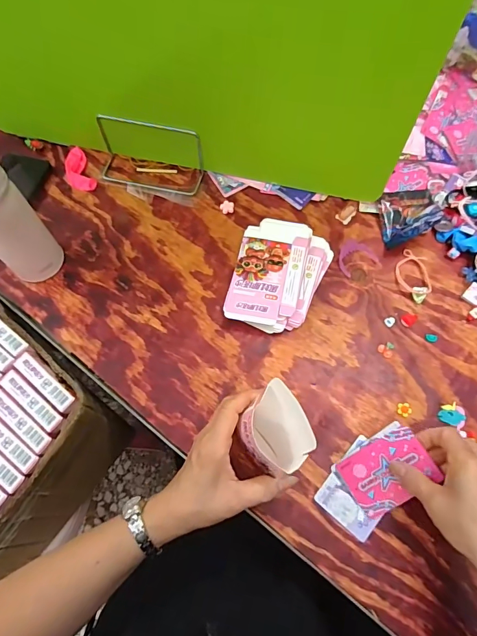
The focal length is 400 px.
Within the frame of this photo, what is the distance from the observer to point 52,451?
0.447 metres

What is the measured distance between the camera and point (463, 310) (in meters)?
0.518

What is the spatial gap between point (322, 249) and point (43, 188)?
422 millimetres

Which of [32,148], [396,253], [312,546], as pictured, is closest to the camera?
[312,546]

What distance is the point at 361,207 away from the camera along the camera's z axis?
58.1 cm

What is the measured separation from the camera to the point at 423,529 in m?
0.416

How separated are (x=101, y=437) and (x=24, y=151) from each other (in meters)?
0.453

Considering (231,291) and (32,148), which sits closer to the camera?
(231,291)

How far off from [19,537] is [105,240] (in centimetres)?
38.7

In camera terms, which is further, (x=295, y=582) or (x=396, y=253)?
(x=396, y=253)

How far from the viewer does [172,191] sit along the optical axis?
0.597 m

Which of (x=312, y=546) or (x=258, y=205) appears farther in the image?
(x=258, y=205)

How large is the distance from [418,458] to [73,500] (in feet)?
1.443

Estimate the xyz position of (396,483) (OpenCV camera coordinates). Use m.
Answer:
(0.162, 0.170, 0.417)

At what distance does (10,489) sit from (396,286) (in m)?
0.513

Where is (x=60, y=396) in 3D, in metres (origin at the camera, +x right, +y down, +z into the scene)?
(-0.204, 0.090, 0.460)

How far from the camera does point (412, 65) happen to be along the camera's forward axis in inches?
17.76

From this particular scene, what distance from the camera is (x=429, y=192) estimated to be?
57.5cm

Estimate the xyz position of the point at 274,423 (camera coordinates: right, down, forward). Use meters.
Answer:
(0.031, 0.092, 0.352)

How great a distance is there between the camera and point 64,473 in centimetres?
48.8

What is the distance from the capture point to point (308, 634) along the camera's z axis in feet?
1.416

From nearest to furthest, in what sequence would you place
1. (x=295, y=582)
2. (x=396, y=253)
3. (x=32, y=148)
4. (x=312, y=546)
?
(x=312, y=546)
(x=295, y=582)
(x=396, y=253)
(x=32, y=148)

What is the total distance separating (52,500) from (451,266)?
59.4cm
